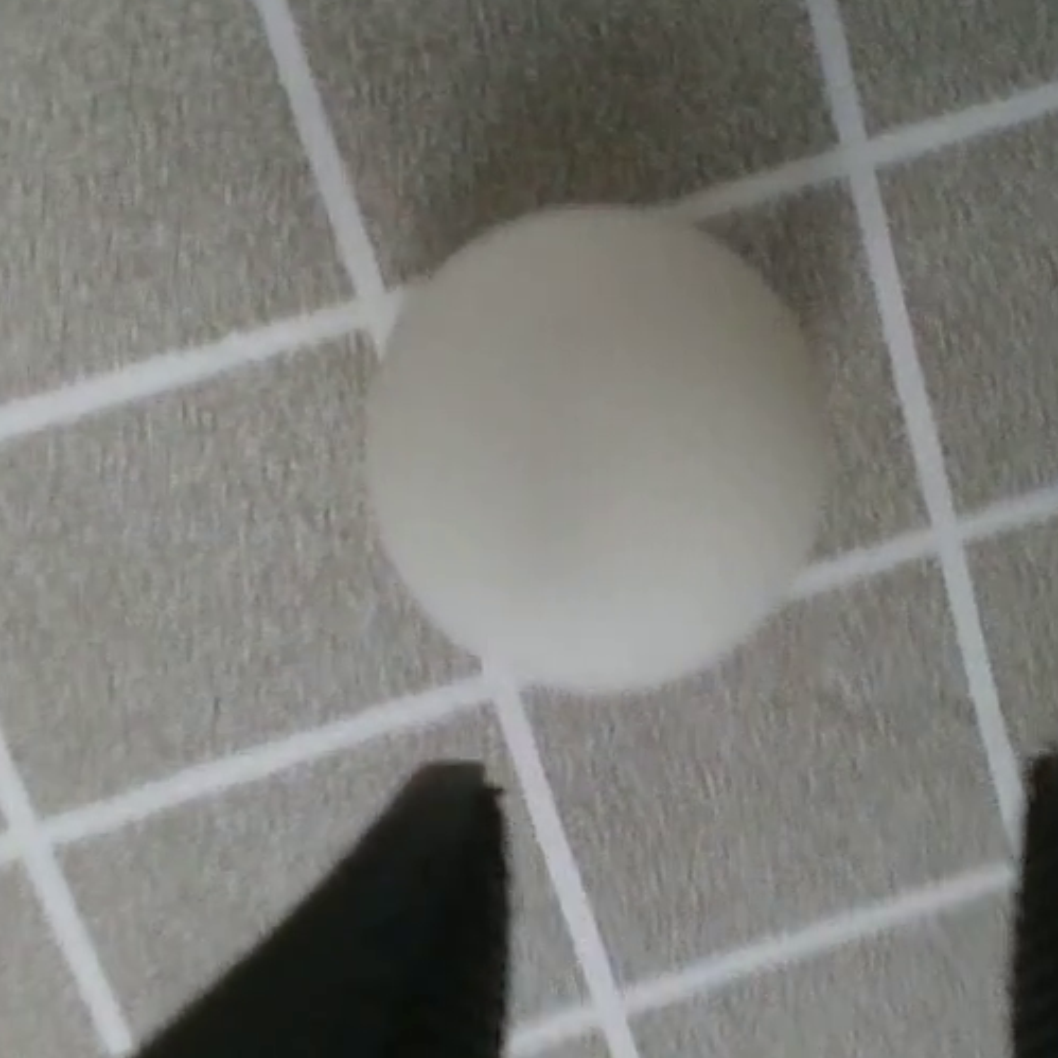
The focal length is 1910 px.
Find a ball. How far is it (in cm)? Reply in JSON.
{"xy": [598, 418], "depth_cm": 15.2}
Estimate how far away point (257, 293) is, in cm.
17.4
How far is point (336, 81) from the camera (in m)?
0.17
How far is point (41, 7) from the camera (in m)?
0.16
